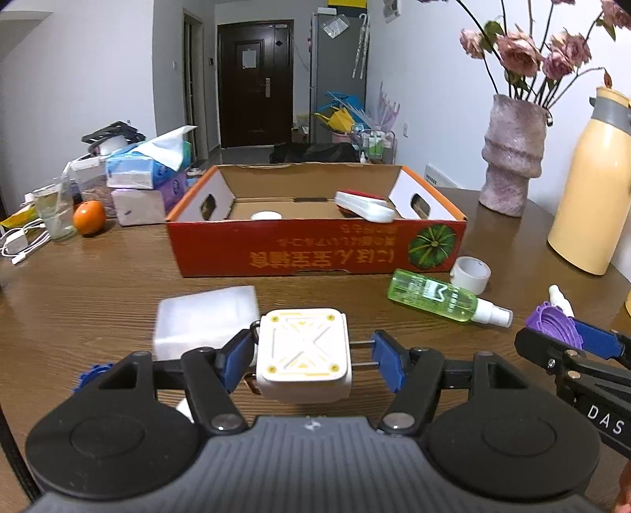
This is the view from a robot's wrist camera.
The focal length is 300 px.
From where this photo was taken, how far away is the white cube charger at 304,347 (centimetres)? Answer: 12.5 centimeters.
The translucent white box at 205,320 closer than 50 centimeters to the lens? Reply YES or NO. Answer: YES.
Looking at this photo, what's the depth of the orange at 89,217 (centimetres)? Answer: 38.3 centimeters.
What distance separates the green spray bottle at 434,298 from the camera (centimetres)? Answer: 25.5 centimeters.
Estimate the depth separation of the open red cardboard box at 316,257 relative to the purple cap at 552,324. Use centimetres. Answer: 14.8 centimeters.
What's the z-distance of pixel 494,322 from the camera (centimetres)? Answer: 24.0 centimeters.
